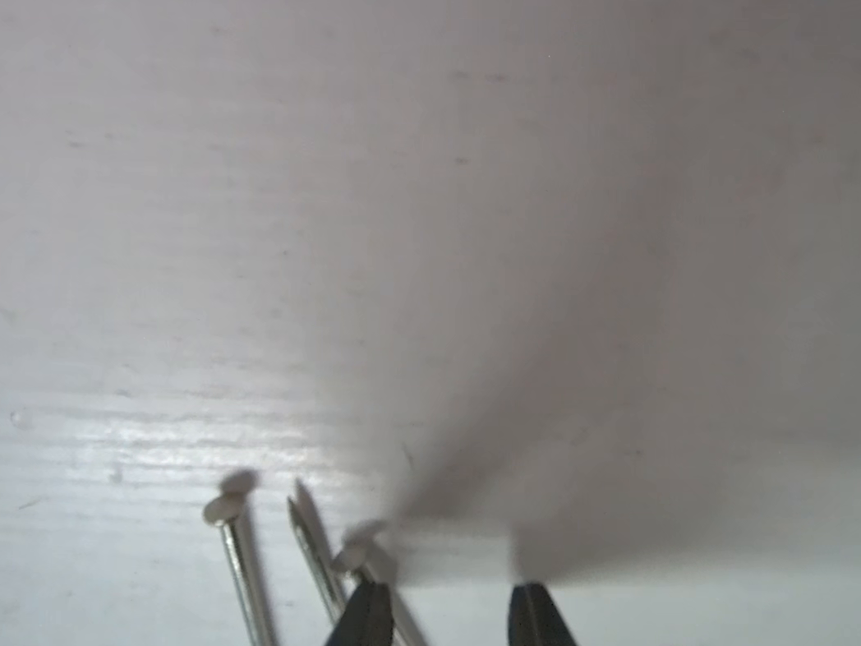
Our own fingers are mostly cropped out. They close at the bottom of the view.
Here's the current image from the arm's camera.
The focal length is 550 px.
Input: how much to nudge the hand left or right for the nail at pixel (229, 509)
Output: 4.0 centimeters left
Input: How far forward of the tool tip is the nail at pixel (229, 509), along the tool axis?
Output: 1.0 centimeters
